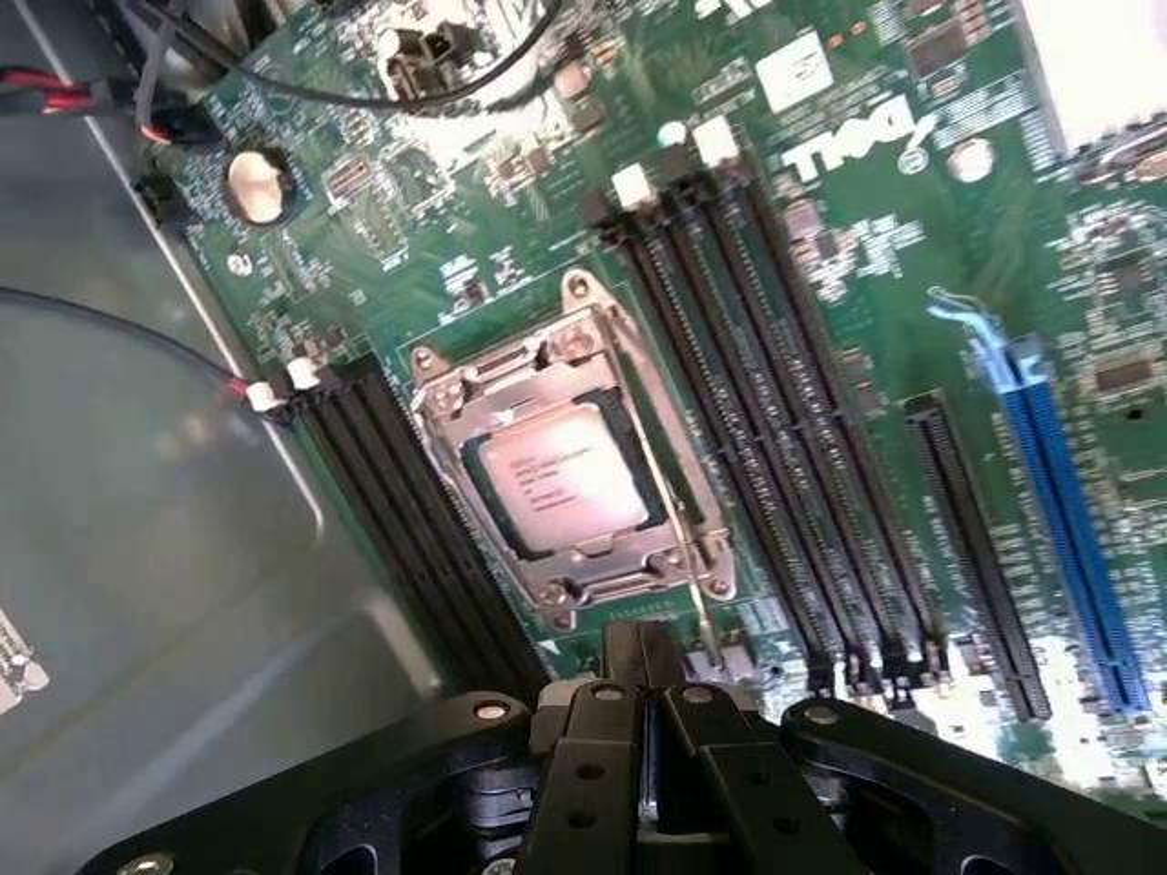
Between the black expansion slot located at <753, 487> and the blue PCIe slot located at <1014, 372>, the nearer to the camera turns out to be the blue PCIe slot.
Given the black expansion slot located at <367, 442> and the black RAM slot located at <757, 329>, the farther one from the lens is the black expansion slot.
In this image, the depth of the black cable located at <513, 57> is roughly 6.5 inches.
